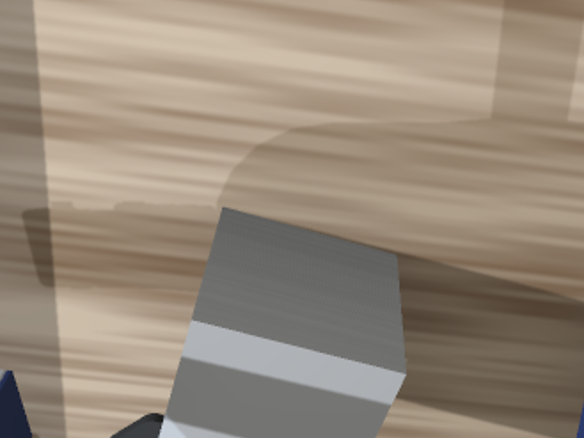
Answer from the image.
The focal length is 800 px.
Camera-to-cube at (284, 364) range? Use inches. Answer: 5.8
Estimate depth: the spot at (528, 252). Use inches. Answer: 7.1
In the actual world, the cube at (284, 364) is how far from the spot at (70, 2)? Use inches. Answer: 3.1
